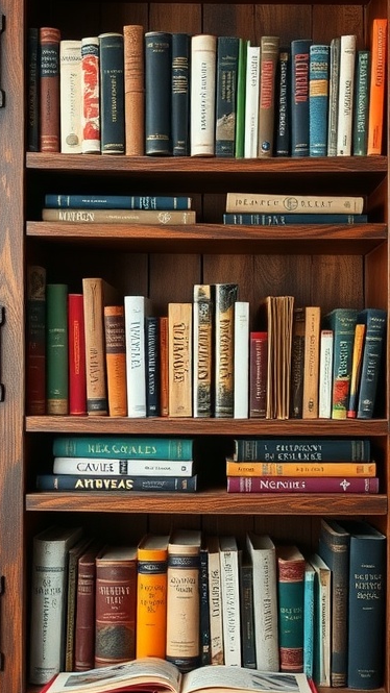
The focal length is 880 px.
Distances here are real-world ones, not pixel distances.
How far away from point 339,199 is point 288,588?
806mm

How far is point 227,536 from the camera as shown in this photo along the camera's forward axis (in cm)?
204

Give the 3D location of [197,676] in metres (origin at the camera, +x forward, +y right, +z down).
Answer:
(1.74, 0.01, 0.66)

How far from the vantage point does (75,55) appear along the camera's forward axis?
1.81m

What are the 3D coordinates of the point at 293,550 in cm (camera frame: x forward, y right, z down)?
(192, 22, 45)

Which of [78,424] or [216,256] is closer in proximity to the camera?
[78,424]

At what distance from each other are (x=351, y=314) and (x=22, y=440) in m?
0.71

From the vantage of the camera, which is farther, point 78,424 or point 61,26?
point 61,26

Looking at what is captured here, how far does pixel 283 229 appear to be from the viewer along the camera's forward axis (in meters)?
1.77

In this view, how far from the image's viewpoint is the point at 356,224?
5.84 feet

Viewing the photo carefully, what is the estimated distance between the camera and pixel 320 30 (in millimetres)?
2079

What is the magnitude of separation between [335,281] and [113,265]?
522 millimetres

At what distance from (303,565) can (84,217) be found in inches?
33.2

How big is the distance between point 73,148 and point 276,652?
112 centimetres

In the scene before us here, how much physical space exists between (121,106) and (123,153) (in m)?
0.09

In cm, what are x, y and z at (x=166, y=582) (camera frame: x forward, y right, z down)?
(180, -6, 48)

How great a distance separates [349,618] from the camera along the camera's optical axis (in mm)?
1771

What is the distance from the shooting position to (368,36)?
6.67ft

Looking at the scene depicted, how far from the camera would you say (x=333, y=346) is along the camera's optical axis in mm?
1810

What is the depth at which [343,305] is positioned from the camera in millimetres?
2073
